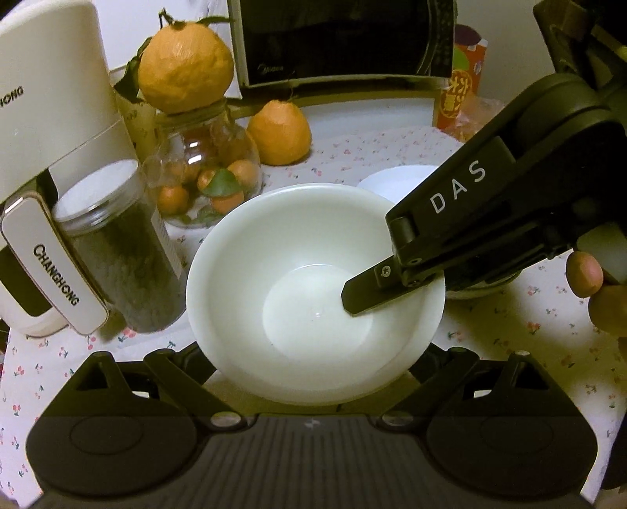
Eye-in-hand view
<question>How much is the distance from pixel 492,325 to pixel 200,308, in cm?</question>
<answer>20.9 cm</answer>
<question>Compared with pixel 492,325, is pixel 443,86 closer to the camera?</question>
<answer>No</answer>
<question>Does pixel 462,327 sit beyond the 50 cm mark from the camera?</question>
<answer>No</answer>
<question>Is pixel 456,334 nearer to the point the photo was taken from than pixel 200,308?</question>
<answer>No</answer>
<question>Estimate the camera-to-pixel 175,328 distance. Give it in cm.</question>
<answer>21.0 cm</answer>
